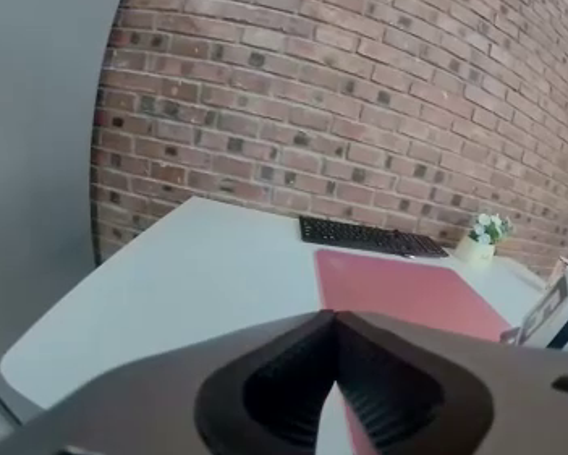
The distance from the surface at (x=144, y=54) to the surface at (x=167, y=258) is 563 mm.
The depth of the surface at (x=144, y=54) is 548 mm.
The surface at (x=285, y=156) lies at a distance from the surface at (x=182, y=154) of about 290 mm.
